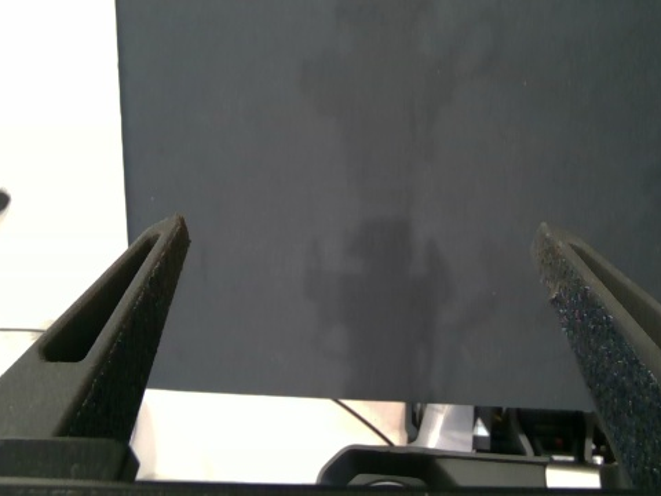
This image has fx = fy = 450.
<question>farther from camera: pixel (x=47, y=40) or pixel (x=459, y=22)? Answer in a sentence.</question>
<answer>The farther one is pixel (x=47, y=40).</answer>
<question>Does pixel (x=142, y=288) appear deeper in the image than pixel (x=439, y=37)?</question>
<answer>No.</answer>
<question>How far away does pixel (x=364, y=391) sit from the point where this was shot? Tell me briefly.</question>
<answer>44.5cm from the camera.</answer>
